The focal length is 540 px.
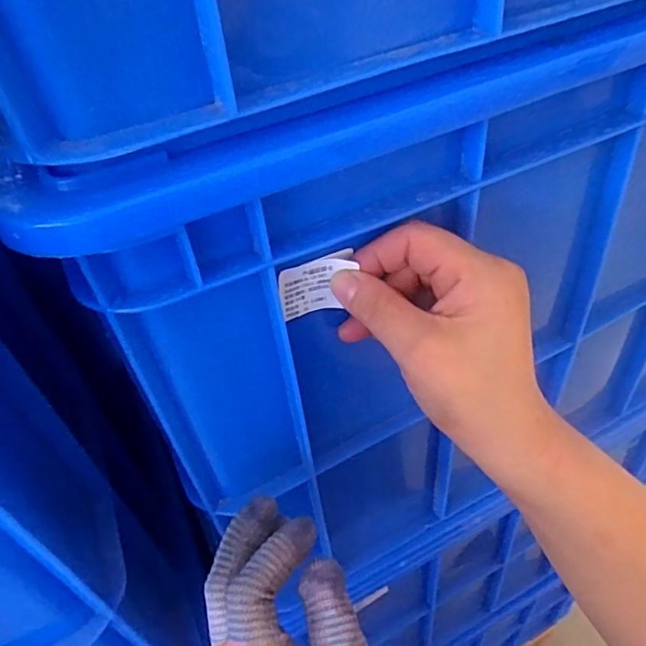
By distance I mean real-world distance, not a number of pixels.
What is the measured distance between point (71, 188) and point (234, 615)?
0.641 ft

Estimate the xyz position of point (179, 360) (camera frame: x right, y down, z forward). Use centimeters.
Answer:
(-6.8, 1.8, 25.7)

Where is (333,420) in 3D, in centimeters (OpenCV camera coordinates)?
(0.7, 6.1, 34.2)

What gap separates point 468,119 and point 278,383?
0.160 meters

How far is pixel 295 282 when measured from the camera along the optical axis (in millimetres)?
254

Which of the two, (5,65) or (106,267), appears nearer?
(5,65)

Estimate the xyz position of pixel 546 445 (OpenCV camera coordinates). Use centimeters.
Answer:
(9.8, 5.4, 23.8)

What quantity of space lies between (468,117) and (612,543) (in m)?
0.195

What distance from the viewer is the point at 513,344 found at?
0.235 m

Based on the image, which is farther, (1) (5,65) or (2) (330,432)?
(2) (330,432)

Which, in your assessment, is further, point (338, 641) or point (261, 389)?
point (261, 389)

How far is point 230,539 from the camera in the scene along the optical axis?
0.279 m

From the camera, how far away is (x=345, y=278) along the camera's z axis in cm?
25.5

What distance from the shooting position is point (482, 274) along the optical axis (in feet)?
0.747

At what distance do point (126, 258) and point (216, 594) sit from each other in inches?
6.56

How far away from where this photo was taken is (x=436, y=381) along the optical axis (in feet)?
0.760

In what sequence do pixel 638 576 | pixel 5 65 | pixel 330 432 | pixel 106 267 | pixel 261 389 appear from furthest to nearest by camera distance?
1. pixel 330 432
2. pixel 261 389
3. pixel 638 576
4. pixel 106 267
5. pixel 5 65

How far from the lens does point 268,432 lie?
32.2cm

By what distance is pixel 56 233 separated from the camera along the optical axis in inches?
6.96

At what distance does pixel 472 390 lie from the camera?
23.0cm

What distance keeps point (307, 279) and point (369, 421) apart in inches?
5.29

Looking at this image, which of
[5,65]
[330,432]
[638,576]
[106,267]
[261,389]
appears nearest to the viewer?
[5,65]

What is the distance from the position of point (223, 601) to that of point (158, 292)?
0.492 feet
